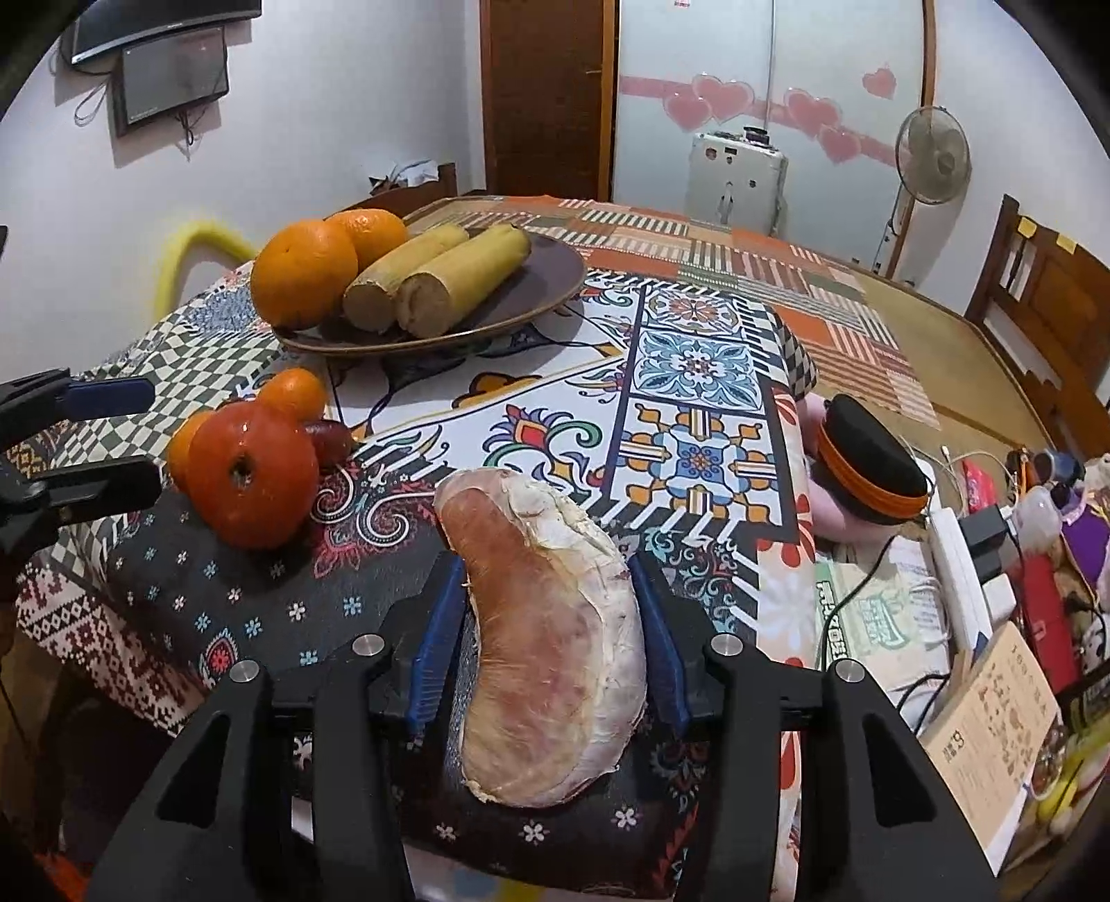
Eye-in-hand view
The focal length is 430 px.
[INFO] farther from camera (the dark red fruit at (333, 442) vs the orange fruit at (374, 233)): The orange fruit.
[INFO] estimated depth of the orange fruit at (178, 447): 12 centimeters.
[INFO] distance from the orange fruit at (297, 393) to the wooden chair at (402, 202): 119 centimeters.
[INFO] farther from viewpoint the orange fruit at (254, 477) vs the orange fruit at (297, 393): The orange fruit at (297, 393).
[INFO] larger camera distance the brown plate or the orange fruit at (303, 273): The brown plate.
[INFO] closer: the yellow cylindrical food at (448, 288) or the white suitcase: The yellow cylindrical food.
